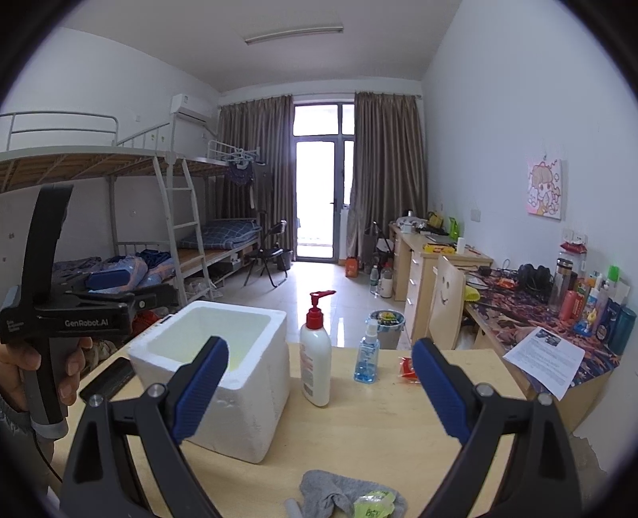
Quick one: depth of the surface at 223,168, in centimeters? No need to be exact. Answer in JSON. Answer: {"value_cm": 270}
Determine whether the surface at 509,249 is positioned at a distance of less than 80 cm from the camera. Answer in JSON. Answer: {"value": false}
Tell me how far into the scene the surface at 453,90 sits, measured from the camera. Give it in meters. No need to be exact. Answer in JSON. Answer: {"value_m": 1.74}
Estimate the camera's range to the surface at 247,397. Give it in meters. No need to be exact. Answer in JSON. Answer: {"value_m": 0.22}
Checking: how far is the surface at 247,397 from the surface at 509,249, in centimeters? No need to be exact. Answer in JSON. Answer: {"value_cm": 164}
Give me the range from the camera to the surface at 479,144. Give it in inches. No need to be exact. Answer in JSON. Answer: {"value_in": 59}
